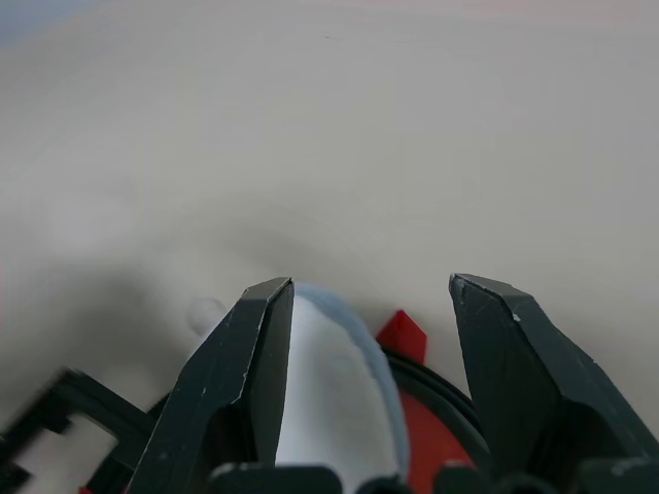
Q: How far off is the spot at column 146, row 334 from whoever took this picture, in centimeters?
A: 21.3cm.
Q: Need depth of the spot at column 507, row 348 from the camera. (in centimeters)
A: 7.1cm.
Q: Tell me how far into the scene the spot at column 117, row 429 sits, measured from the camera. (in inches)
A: 6.1in.
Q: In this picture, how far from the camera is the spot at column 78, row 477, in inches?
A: 6.5in.
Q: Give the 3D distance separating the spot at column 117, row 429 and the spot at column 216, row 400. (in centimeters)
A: 12.5cm.
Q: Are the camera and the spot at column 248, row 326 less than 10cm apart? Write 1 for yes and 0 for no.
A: 1
